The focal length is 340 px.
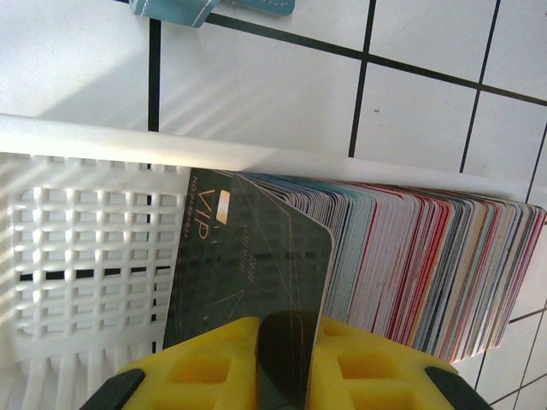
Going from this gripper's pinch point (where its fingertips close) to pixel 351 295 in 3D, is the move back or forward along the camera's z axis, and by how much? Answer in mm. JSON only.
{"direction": "forward", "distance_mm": 26}

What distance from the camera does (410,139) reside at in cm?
19.5

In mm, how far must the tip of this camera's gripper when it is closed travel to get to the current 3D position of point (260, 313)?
11

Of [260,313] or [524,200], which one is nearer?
[260,313]

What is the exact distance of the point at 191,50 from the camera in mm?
127

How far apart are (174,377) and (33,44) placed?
10.8 centimetres

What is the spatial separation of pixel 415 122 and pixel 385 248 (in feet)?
0.344

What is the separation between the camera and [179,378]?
66 mm

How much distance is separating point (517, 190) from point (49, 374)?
323 mm

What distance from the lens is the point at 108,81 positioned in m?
0.116

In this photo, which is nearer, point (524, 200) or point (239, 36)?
point (239, 36)

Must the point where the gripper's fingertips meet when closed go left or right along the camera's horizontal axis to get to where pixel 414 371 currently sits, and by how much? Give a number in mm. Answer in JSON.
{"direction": "right", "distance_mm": 24}

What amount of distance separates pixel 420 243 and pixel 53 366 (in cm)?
15.2

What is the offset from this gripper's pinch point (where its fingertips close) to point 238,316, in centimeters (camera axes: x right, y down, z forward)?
(-1.2, -0.4, 0.3)

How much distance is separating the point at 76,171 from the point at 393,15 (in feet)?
0.531

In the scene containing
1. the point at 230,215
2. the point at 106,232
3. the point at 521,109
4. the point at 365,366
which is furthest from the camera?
the point at 521,109

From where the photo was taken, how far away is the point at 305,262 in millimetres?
74

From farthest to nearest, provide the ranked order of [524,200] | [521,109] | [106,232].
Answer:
[524,200] → [521,109] → [106,232]

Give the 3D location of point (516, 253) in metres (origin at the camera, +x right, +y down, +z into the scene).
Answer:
(0.127, 0.023, 0.174)

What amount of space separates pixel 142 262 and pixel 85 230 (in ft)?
0.081

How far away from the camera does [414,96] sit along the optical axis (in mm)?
188

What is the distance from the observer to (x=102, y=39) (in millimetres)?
112

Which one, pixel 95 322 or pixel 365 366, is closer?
pixel 365 366

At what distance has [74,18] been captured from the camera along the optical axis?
10.8 centimetres

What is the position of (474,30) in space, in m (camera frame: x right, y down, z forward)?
(0.120, -0.106, 0.199)

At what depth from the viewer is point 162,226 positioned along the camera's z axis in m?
0.136

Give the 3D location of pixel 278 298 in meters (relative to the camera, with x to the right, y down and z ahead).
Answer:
(0.001, 0.021, 0.081)
